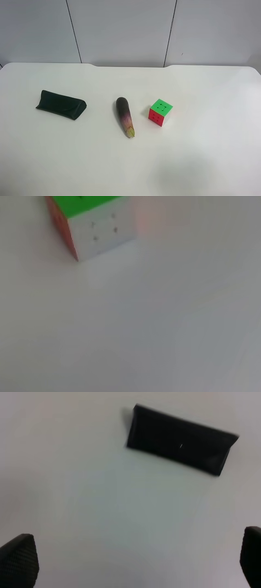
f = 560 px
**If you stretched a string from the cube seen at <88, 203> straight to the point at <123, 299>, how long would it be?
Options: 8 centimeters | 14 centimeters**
8 centimeters

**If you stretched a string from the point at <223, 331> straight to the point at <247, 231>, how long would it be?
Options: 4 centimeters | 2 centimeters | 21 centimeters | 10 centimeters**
10 centimeters

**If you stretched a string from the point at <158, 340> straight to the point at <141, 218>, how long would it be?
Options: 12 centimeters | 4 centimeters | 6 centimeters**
12 centimeters

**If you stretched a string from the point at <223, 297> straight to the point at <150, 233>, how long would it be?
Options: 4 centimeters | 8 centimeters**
8 centimeters

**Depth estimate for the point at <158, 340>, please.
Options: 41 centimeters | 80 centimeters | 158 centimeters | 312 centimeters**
41 centimeters

